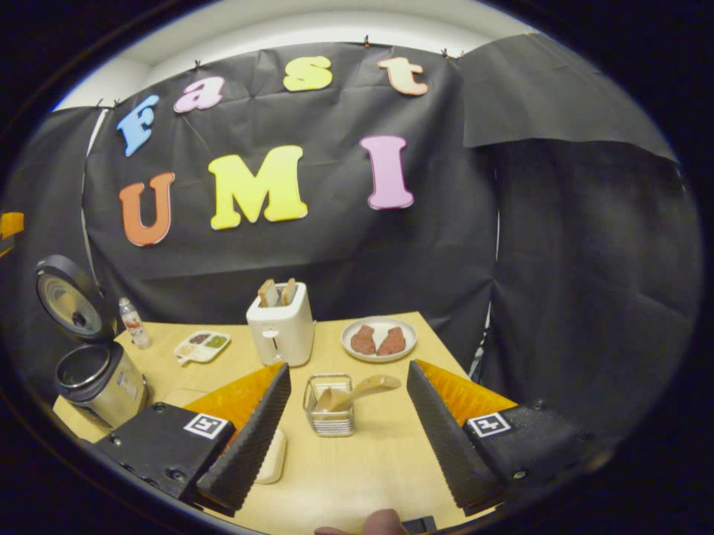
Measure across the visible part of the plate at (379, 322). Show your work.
Real span ≈ 19.8 cm
Edges: (341, 339), (416, 339)
Apparent span = 416 - 341 = 75 px
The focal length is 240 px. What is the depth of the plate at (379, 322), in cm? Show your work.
Depth = focal length · real span / apparent span = 240 · 19.8 / 75 = 63.4 cm
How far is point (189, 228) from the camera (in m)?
0.743
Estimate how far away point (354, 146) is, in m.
0.755
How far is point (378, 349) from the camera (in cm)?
55.7
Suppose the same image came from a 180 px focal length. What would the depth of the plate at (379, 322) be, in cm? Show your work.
Depth = focal length · real span / apparent span = 180 · 19.8 / 75 = 47.5 cm
